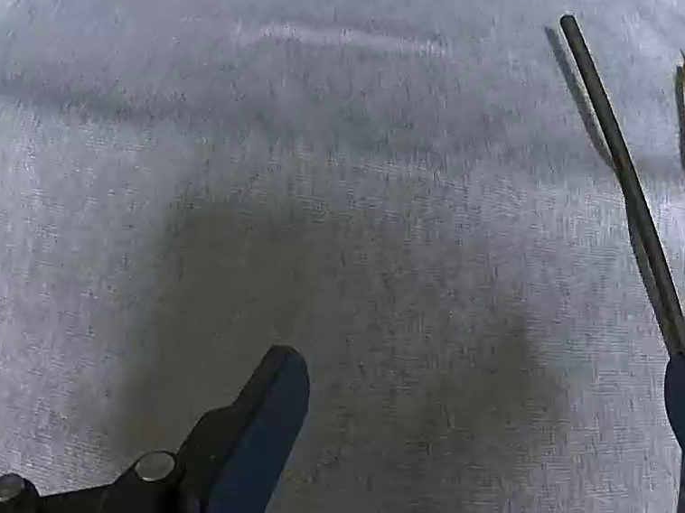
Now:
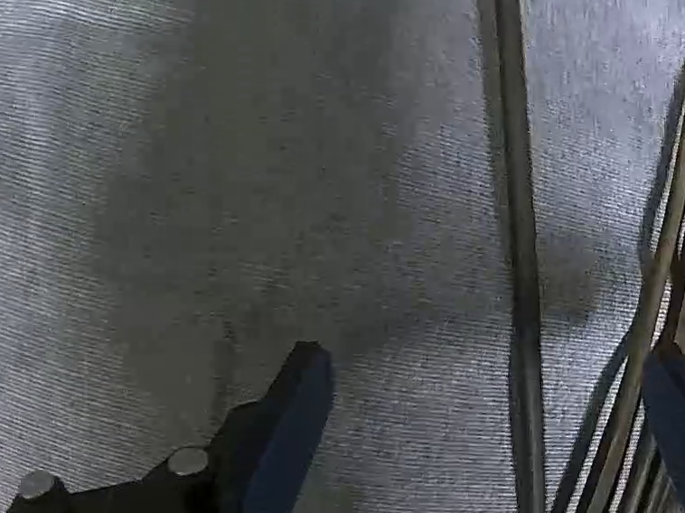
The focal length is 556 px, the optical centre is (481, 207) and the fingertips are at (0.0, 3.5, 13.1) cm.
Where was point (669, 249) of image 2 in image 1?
out of view
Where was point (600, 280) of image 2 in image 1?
[667, 182]
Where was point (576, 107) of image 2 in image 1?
[621, 93]
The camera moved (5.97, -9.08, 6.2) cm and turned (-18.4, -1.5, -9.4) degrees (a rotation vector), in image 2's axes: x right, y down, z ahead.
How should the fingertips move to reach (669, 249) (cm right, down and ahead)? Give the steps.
Same point in image 1: out of view, so can't triangulate
Depth ≈ 16.2 cm
Right of the camera ≈ 5.7 cm
Down from the camera ≈ 1.3 cm
Offset = (right, down, depth) − fingertips = (5.7, 1.3, 16.2) − (0.0, 3.5, 13.1) = (5.7, -2.2, 3.1) cm
Would the fingertips close on that exact spot? no
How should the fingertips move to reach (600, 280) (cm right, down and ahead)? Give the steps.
Same point in image 1: (667, 182)
Lens distortion: small
Corrected for the turn = (667, 182) rotated by (18.4, 1.5, 9.4) degrees = (712, 29)
Shift in y = 29 − 280 = -251 px
Pixels from centre = 29 − 207 = -178 px
Depth = (focal length × move down − pixels from centre × move ahead) / shift = (556 × (-9.08) − (-178) × 6.2) / (-251) = (-5048.48 − (-1103.6)) / (-251) = -3944.88 / (-251) = 15.7 cm
Right of the camera = (x − centre x) × depth / focal length = (600 − 481) × 15.7 / 556 = 3.4 cm
Down from the camera = (y − centre y) × depth / focal length = (280 − 207) × 15.7 / 556 = 2.1 cm
Offset = (right, down, depth) − fingertips = (3.4, 2.1, 15.7) − (0.0, 3.5, 13.1) = (3.4, -1.4, 2.6) cm
Would the fingertips close on that exact spot? no
